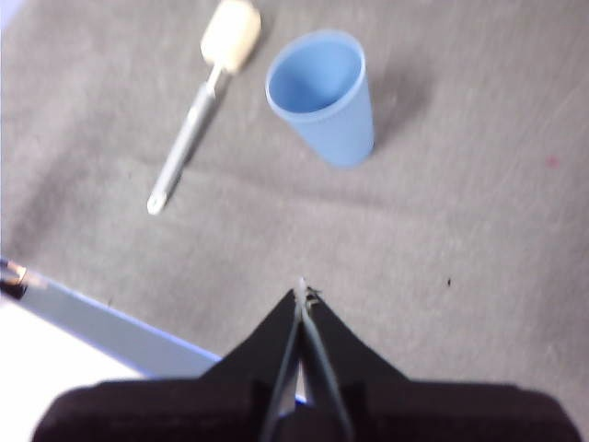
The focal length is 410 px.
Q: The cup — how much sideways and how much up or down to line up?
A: Move 0.6 inches right and 1.7 inches up to align with the cup.
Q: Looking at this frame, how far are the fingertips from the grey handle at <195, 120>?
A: 16.0 inches away.
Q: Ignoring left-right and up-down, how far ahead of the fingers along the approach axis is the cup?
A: The cup: 11.8 inches.
